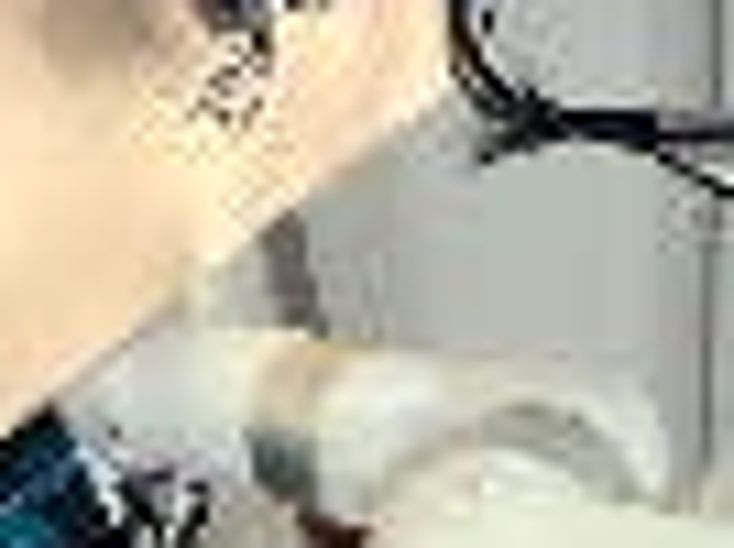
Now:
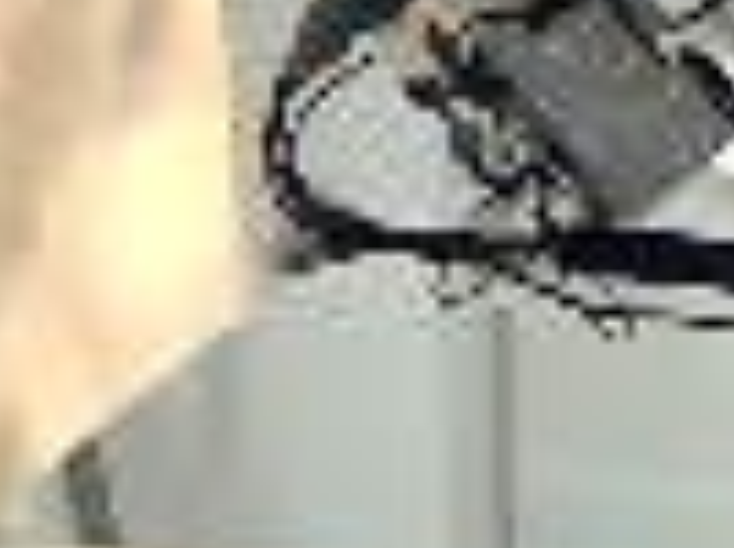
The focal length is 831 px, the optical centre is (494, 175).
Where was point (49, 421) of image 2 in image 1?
[226, 215]
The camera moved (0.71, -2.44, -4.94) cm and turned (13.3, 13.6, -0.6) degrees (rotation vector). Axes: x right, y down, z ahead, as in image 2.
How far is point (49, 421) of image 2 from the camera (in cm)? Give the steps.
In image 1: (226, 215)
Lens distortion: too large to triangulate
Depth ≈ 44.5 cm
